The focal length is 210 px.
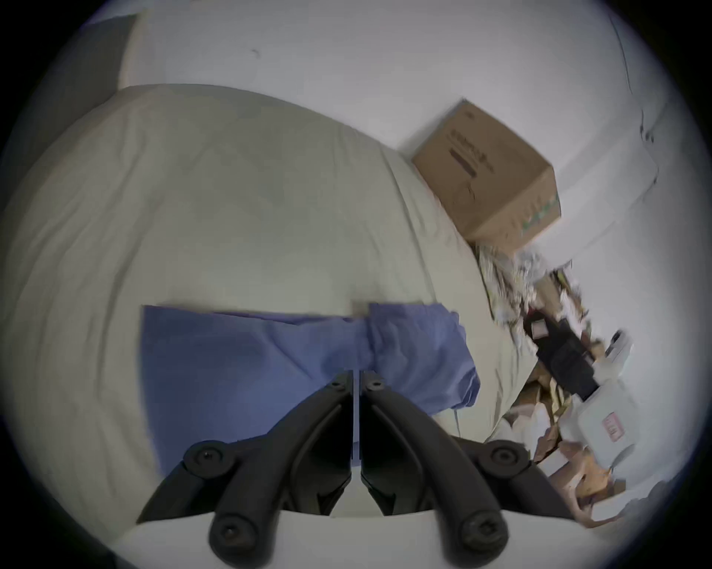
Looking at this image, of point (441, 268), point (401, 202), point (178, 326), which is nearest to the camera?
point (178, 326)

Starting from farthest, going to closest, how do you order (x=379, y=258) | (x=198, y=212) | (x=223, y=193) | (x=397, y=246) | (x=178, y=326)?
(x=397, y=246) > (x=379, y=258) > (x=223, y=193) > (x=198, y=212) > (x=178, y=326)

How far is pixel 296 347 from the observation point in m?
0.198

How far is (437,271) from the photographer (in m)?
0.471

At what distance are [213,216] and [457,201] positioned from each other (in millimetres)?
903

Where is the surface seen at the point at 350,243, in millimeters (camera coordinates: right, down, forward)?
(-10, -70, 342)

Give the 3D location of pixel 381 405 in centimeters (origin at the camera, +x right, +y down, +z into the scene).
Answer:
(1.0, 4.7, 7.4)

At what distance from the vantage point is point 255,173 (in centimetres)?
30.2

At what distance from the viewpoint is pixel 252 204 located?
26.8cm

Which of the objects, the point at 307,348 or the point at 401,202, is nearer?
the point at 307,348

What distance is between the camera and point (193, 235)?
0.644 feet

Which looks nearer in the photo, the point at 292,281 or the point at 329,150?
the point at 292,281

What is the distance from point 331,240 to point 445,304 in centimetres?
27.1

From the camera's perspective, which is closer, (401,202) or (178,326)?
(178,326)

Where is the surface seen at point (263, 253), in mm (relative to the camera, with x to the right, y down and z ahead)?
(-113, -39, 242)

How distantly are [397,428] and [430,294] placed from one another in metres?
0.369

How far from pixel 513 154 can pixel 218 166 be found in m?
0.967

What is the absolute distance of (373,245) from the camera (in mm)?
376

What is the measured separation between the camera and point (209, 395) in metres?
0.133

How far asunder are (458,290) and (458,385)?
0.984 ft

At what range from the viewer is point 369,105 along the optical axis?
0.715 meters

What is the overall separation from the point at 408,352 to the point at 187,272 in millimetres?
271

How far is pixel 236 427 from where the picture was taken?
0.435ft
